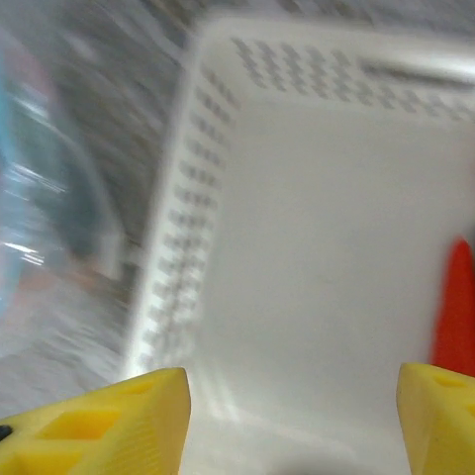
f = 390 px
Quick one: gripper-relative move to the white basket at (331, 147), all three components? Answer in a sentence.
You'd move 3.0 cm right, 1.1 cm up and 21.5 cm forward.
